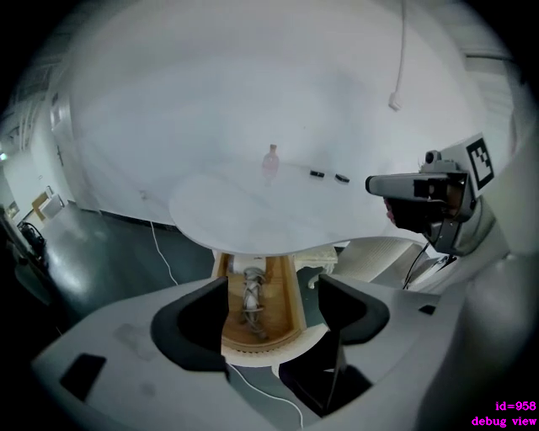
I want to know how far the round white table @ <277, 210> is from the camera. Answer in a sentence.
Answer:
It's about 31.6 cm away.
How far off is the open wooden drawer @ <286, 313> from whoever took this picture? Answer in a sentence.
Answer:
It's roughly 31.3 cm from the lens.
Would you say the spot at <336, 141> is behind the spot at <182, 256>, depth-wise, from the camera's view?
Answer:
no
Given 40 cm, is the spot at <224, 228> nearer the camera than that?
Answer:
yes
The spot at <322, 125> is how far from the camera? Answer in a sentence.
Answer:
It's roughly 57.0 cm from the lens.
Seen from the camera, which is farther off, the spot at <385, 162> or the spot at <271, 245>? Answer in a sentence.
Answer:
The more distant is the spot at <385, 162>.
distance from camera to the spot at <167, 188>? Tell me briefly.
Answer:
Depth: 78.5 cm.
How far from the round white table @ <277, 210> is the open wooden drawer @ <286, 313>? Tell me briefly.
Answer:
29.8 cm
